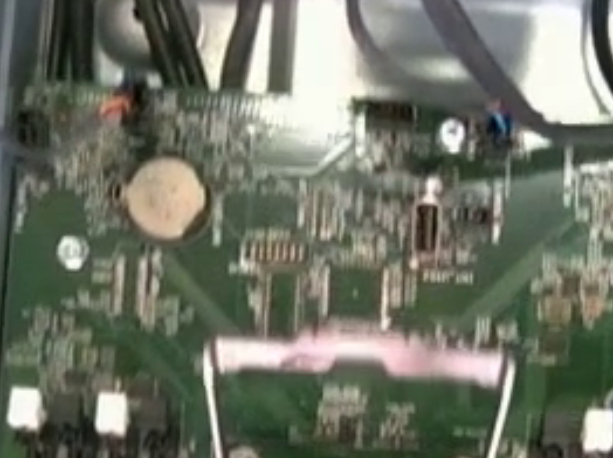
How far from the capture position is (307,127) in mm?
245

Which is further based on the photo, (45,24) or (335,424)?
(45,24)

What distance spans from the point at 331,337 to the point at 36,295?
0.075 m

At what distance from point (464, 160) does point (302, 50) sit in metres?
0.056

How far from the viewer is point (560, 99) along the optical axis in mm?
257

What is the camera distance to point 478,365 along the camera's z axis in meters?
0.230

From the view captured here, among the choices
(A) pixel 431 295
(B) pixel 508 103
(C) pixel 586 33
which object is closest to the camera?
(B) pixel 508 103

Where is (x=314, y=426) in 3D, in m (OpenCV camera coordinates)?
(0.002, 0.050, 0.230)

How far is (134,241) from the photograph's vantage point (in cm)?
24.1

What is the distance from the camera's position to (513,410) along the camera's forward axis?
0.750ft

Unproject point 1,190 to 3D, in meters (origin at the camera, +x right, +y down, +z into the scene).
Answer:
(-0.076, -0.009, 0.241)

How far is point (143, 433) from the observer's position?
21.7 centimetres

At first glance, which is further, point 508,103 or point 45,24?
point 45,24

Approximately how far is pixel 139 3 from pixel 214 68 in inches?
1.01

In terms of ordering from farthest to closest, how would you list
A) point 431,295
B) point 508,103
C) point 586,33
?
point 586,33 > point 431,295 > point 508,103

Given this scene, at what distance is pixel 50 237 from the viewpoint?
243mm

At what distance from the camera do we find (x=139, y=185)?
23.8 centimetres

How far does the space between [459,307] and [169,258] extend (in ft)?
0.245

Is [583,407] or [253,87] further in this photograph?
[253,87]

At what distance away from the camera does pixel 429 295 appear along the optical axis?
0.235 metres

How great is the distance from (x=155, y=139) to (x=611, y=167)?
0.117m

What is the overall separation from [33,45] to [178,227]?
68mm

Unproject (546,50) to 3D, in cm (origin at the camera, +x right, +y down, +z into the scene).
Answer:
(6.6, -4.9, 26.0)
